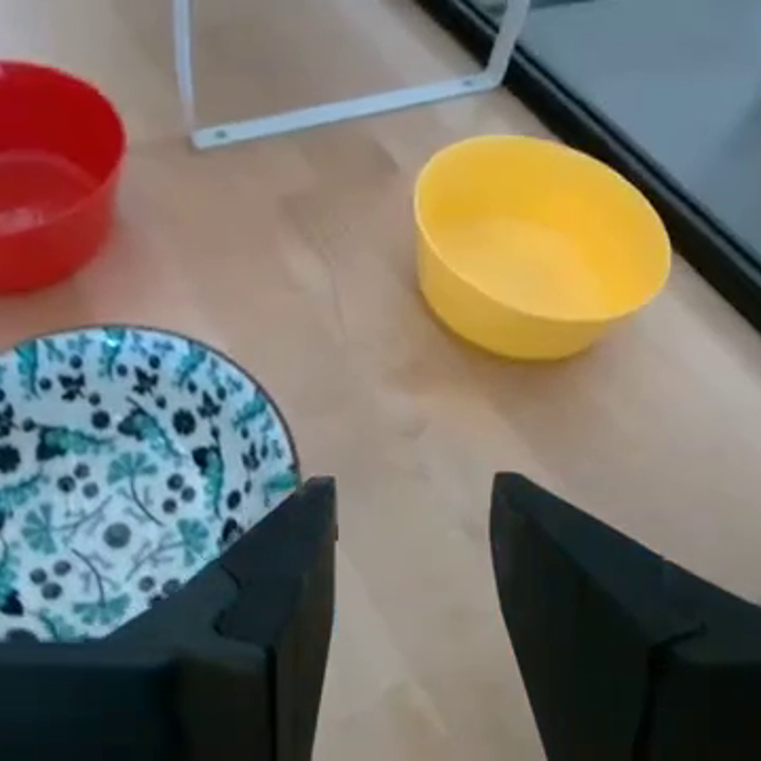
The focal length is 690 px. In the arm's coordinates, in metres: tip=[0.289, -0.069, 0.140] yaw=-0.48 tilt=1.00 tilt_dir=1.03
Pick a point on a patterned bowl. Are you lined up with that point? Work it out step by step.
Patterned bowl: at (96, 457)
Spot straight below the gripper: (333, 705)
Gap right in the image ≈ -0.090 m
Gap up in the image ≈ 0.078 m
Image right, in the arm's axes = (cos(yaw), sin(yaw)) = (cos(-0.48), sin(-0.48)) = (0.887, -0.462)
Image up, in the arm's axes = (-sin(yaw), cos(yaw)) = (0.462, 0.887)
Move = gap right × image right + gap up × image up = -0.090 × (0.887, -0.462) + 0.078 × (0.462, 0.887) = (-0.044, 0.111) m
Goal = tip + move = (0.289, -0.069) + (-0.044, 0.111) = (0.245, 0.042) m
Length of the move = √((-0.044)² + 0.111²) = 0.119 m
Lined up (within 0.02 m)? 0.119 ≥ 0.02, so no
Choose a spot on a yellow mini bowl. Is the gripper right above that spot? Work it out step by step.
Yellow mini bowl: at (542, 235)
Spot straight below the gripper: (333, 705)
Gap right in the image ≈ 0.108 m
Gap up in the image ≈ 0.231 m
Image right, in the arm's axes = (cos(yaw), sin(yaw)) = (cos(-0.48), sin(-0.48)) = (0.887, -0.462)
Image up, in the arm's axes = (-sin(yaw), cos(yaw)) = (0.462, 0.887)
Move = gap right × image right + gap up × image up = 0.108 × (0.887, -0.462) + 0.231 × (0.462, 0.887) = (0.203, 0.155) m
Goal = tip + move = (0.289, -0.069) + (0.203, 0.155) = (0.492, 0.086) m
Length of the move = √(0.203² + 0.155²) = 0.255 m
Lined up (within 0.02 m)? 0.255 ≥ 0.02, so no
